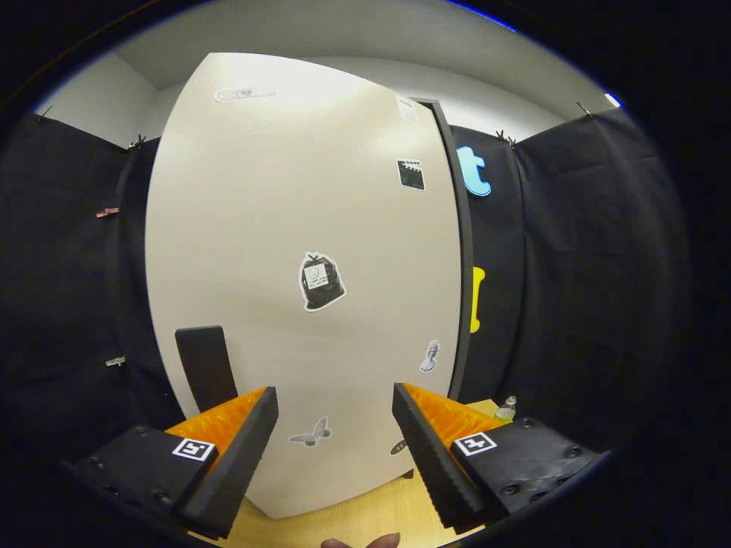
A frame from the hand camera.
From the camera's viewpoint, the farther of the surface at (426,447) and the small bottle at (506,410) is the small bottle at (506,410).
Out of the surface at (488,393) and the surface at (132,216), the one further from the camera is the surface at (488,393).
The surface at (151,149) is at a depth of 581 mm.
The surface at (479,297) lies at roughly 797 mm from the camera.
distance from the small bottle at (506,410) to the surface at (132,216) is roughly 1376 mm
